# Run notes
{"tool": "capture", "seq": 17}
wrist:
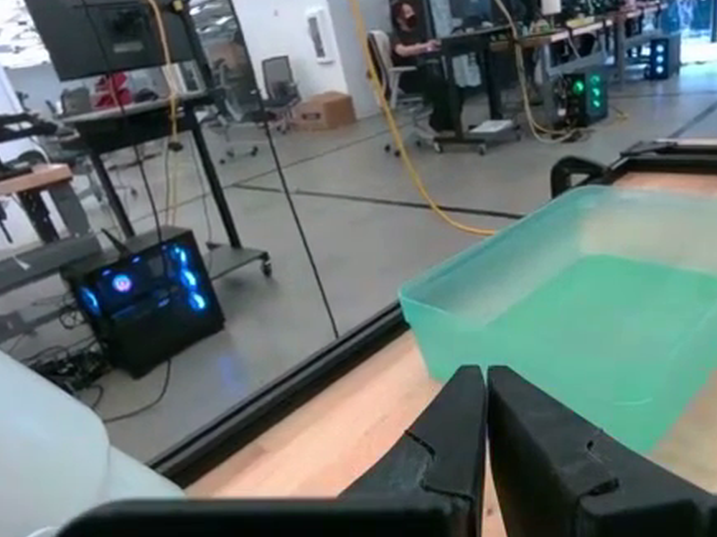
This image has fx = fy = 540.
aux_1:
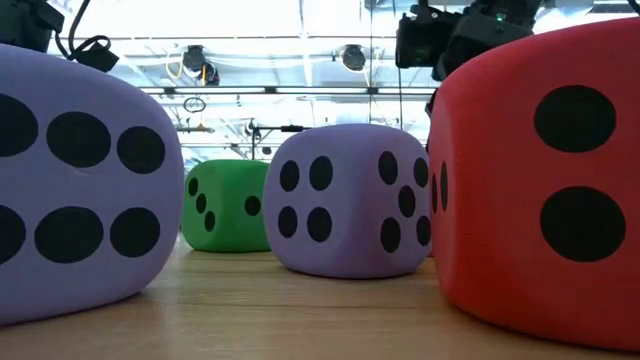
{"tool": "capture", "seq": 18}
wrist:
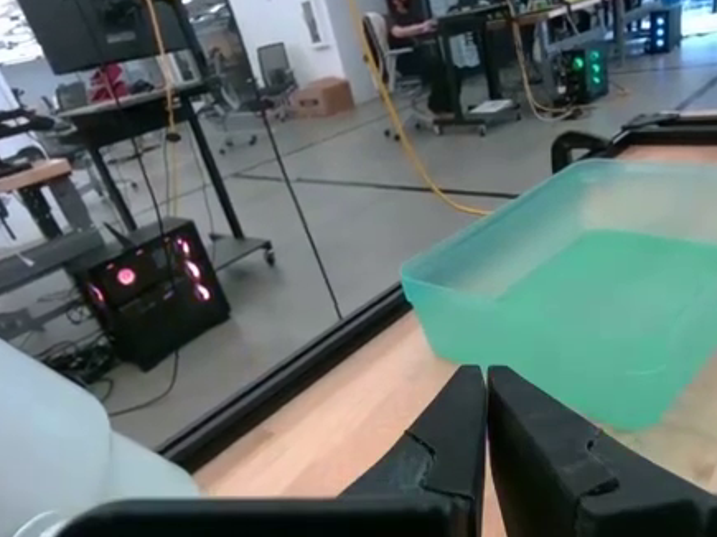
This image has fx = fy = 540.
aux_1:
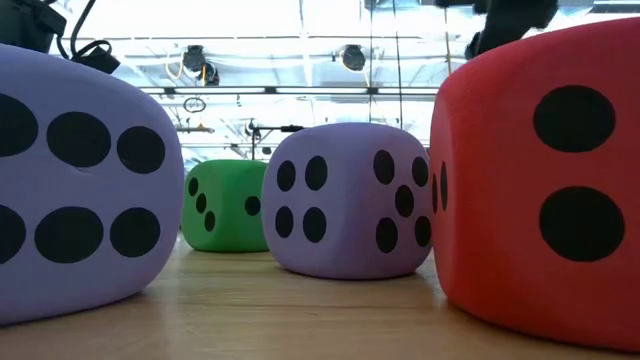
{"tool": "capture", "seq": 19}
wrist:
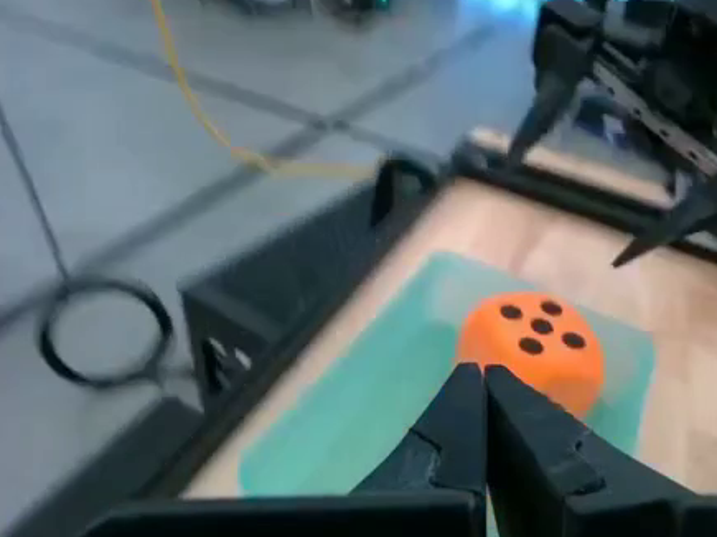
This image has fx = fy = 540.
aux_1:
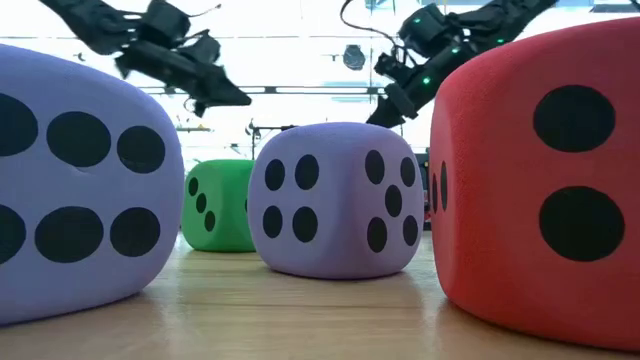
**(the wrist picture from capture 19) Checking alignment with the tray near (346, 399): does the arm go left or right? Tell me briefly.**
Hmm, left.

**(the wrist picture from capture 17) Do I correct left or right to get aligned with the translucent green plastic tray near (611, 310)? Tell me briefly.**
Right!

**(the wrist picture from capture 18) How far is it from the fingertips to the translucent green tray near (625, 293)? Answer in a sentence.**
I estimate 324mm.

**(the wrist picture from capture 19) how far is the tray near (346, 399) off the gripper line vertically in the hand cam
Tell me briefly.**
Approximately 137mm down.

